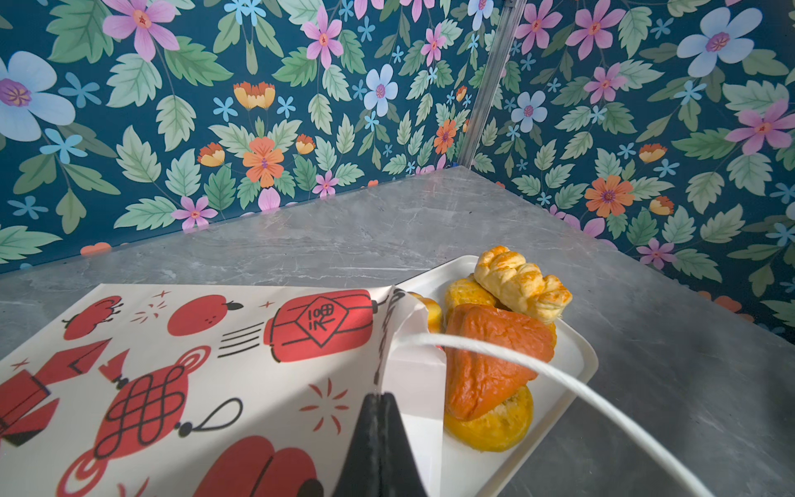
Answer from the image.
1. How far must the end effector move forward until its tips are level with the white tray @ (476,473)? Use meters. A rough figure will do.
Something like 0.08 m.
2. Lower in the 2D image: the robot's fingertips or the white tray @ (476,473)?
In the 2D image, the white tray @ (476,473) appears lower than the robot's fingertips.
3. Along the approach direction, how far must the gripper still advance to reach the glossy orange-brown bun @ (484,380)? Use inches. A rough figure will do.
Still 4 in.
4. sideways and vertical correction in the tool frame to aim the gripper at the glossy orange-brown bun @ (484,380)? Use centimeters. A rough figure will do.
The gripper should go 9 cm to the right and 11 cm down.
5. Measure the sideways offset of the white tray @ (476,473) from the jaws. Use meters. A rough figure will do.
Looks like 0.09 m to the right.
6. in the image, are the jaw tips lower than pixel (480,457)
No.
